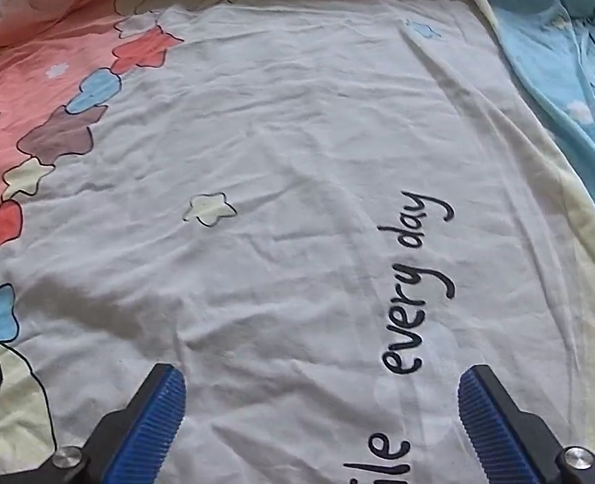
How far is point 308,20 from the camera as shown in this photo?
0.379 m

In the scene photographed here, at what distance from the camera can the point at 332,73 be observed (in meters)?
0.328

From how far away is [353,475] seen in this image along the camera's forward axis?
0.574 feet

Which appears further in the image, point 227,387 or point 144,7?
point 144,7

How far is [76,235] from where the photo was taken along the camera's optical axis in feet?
0.856

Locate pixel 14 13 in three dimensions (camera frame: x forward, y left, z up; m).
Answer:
(0.423, 0.394, 0.318)

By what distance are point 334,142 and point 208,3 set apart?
278 mm

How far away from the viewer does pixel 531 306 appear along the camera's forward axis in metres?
0.209

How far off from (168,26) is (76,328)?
32.8cm

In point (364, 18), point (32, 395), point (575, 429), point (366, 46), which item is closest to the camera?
point (575, 429)

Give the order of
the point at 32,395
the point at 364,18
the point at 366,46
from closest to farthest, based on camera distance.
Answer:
the point at 32,395 → the point at 366,46 → the point at 364,18

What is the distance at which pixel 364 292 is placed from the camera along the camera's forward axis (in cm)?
22.3

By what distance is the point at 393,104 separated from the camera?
30.3 cm

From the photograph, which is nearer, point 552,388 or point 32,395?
point 552,388

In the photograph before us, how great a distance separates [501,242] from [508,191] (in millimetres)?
42

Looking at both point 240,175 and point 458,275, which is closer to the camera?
point 458,275

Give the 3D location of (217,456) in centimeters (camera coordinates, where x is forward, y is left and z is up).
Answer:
(18.5, 4.0, -10.3)

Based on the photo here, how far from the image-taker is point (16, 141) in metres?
0.331

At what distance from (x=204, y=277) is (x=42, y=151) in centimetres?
21.6

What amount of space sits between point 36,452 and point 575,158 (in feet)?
1.314

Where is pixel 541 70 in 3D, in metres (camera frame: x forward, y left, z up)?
(0.325, -0.225, 0.164)

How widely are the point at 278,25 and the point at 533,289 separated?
32.9cm

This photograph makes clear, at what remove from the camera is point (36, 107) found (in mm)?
356
